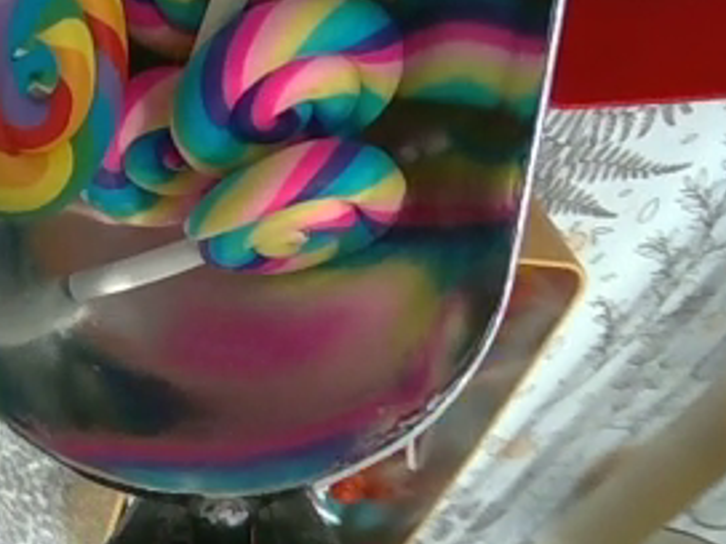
Operator: In this picture, how far from the camera is pixel <177, 532> in centimeters?
Robot: Depth: 10.4 centimetres.
Operator: So how far away from us is pixel <156, 326> in this picture in centimeters?
Robot: 10.2 centimetres from the camera.
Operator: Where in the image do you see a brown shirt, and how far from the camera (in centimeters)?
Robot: The camera can't see the brown shirt from here.
Operator: Give me the range from the camera to the shiny metal scoop at <206, 385>. (in centimeters)
Robot: Depth: 10.5 centimetres.
